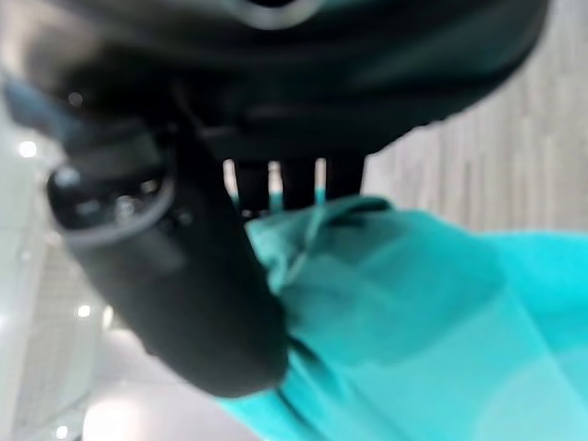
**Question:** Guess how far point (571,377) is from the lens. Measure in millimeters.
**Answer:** ~80 mm

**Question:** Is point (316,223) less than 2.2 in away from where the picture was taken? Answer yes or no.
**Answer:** no

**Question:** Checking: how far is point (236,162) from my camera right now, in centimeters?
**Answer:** ~10.5 cm

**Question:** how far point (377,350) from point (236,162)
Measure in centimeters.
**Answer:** ~7.5 cm

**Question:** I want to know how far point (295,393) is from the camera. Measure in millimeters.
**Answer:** ~88 mm

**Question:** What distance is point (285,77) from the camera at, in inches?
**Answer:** ~2.1 in

